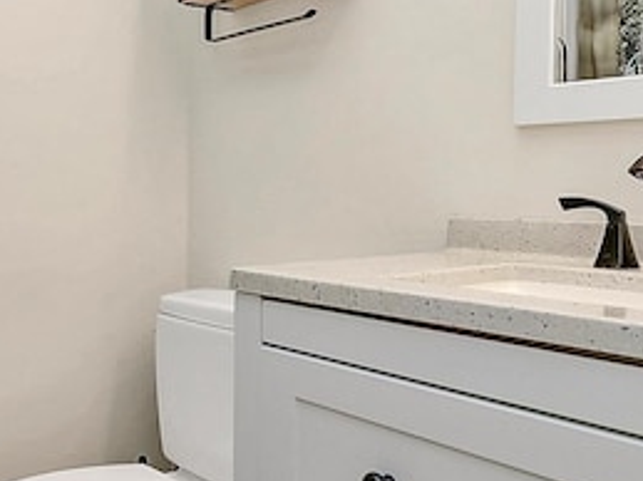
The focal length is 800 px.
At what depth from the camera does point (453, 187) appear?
1481 mm

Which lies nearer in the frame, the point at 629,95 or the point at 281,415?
the point at 281,415

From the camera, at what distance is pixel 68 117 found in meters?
1.81

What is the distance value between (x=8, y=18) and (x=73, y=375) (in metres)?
0.85

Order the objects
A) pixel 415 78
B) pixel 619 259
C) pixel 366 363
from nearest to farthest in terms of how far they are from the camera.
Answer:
pixel 366 363 < pixel 619 259 < pixel 415 78

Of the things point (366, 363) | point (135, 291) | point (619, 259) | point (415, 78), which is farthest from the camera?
point (135, 291)

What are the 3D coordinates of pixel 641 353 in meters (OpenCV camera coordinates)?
(0.25, 0.09, 0.73)

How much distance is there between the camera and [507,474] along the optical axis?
0.84 m

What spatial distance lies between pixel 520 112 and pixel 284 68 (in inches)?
23.1

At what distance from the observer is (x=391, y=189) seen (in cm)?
158

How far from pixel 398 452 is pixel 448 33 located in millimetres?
819

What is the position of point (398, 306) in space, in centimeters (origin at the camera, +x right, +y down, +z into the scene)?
(8, 7, 90)

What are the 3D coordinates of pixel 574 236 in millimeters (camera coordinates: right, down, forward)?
(361, -8, 1318)

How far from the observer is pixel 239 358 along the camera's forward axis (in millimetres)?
1107

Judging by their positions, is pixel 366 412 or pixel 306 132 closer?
pixel 366 412

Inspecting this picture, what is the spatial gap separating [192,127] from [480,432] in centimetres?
136

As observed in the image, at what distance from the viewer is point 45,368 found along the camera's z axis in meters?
1.81

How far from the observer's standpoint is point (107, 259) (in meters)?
1.91

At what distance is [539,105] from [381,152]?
33 cm

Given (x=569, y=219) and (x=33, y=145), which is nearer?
(x=569, y=219)

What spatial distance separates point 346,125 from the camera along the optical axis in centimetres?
165

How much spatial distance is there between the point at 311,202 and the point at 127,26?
0.66 metres

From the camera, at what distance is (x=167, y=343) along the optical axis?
5.65 ft
